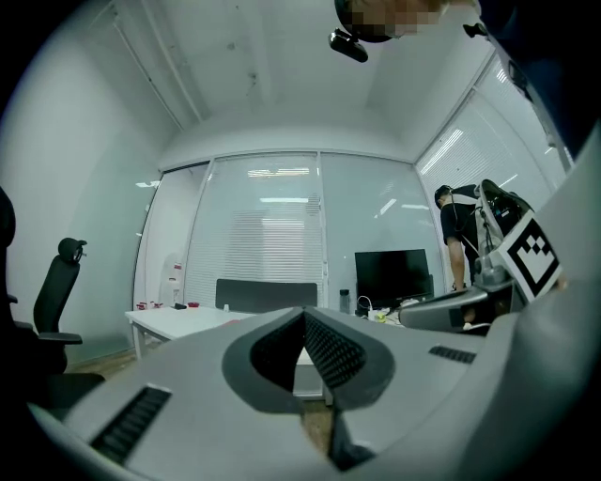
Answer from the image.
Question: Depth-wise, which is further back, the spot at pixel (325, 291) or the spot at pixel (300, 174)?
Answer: the spot at pixel (300, 174)

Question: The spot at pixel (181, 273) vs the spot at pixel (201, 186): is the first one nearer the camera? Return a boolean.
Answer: true

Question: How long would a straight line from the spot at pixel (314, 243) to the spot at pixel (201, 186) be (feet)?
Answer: ~4.4 feet

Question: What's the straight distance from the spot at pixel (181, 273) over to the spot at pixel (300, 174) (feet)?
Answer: ~4.9 feet

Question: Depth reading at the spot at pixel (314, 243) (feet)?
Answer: ~3.8 feet

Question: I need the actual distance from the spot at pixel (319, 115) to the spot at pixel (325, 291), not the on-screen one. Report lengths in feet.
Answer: ~7.7 feet

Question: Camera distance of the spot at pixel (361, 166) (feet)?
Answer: ~4.7 feet

